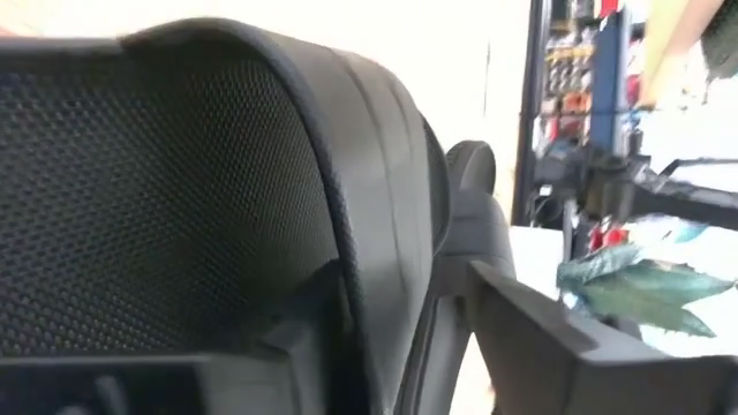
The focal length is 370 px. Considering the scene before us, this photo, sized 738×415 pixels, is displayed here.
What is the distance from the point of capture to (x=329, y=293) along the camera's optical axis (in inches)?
3.20

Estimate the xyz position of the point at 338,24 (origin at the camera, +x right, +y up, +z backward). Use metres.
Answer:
(-0.019, 0.105, -0.211)

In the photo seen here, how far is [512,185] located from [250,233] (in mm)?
549

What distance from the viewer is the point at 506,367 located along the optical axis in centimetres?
7.9

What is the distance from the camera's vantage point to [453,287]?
250 mm

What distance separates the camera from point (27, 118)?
66 mm

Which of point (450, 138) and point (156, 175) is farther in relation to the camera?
point (450, 138)

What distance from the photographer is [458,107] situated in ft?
1.376

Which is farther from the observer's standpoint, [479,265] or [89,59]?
[479,265]

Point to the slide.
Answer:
(174, 186)

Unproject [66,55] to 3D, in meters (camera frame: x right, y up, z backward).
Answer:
(-0.056, 0.028, -0.068)

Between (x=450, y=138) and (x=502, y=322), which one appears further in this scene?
(x=450, y=138)

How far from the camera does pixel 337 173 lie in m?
0.072

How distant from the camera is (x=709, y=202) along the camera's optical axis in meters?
0.440

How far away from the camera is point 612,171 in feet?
1.628

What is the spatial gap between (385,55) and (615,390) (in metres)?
0.255

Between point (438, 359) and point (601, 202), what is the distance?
369mm
